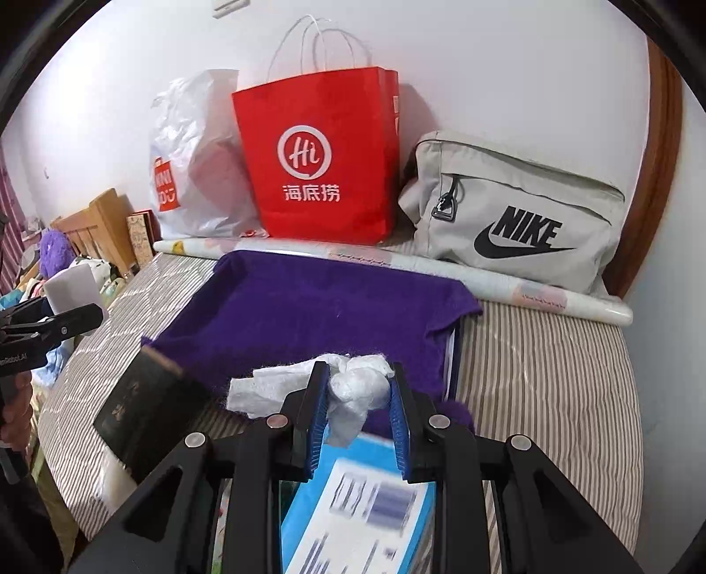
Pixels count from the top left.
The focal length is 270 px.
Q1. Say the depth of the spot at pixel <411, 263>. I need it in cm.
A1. 33.4

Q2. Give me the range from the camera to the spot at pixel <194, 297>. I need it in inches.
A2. 12.5

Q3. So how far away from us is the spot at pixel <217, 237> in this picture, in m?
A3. 0.428

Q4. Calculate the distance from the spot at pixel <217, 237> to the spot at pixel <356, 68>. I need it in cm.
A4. 35.4

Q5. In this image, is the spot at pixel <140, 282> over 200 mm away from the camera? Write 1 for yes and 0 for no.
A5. 1

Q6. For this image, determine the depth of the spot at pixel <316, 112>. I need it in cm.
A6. 29.2

